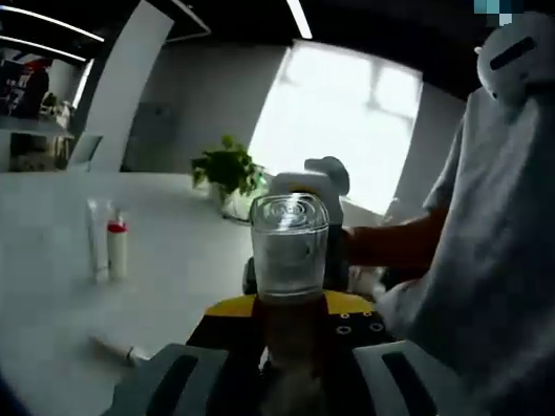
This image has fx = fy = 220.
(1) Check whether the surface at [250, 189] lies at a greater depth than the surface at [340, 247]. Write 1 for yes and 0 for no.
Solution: 1
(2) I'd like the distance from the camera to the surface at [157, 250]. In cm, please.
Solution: Approximately 55.7 cm.
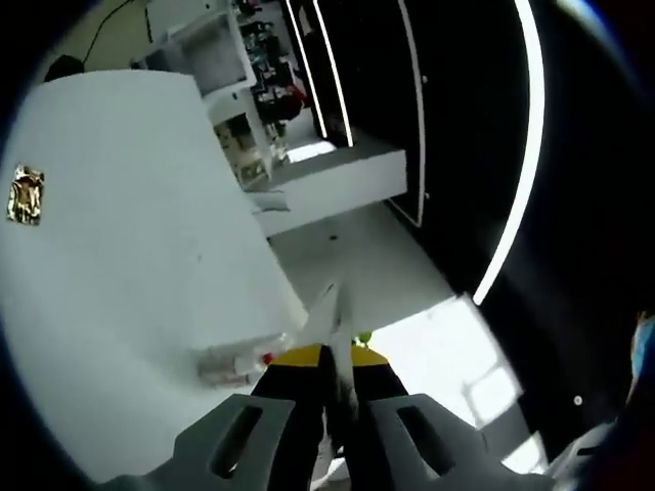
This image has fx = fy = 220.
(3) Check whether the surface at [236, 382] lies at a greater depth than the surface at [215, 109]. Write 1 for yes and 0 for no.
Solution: 0
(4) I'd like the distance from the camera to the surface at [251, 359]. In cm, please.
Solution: Approximately 28.7 cm.
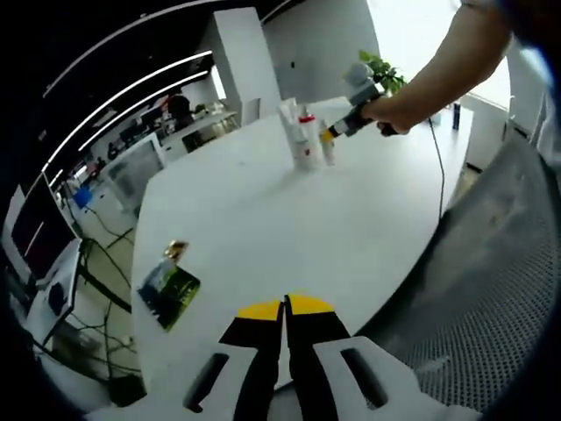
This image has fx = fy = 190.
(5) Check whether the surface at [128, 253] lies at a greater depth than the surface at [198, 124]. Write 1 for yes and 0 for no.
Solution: 0
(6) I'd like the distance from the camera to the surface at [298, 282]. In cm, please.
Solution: Approximately 24.5 cm.
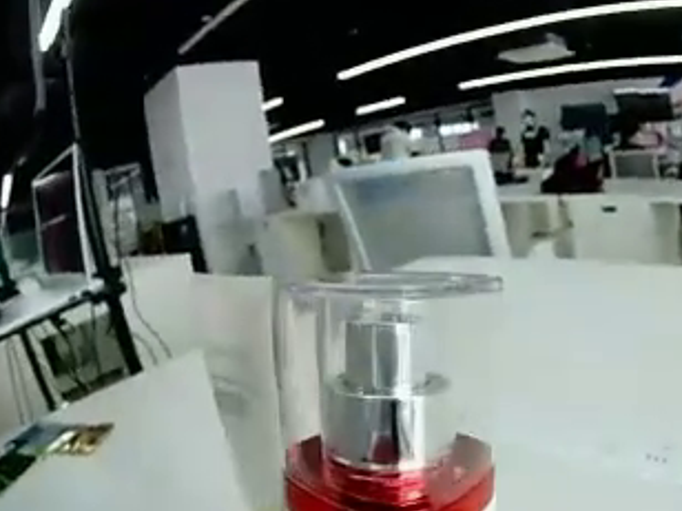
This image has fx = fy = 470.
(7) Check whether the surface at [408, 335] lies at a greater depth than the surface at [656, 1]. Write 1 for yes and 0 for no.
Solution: 0
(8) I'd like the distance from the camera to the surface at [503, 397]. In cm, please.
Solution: Approximately 39.5 cm.
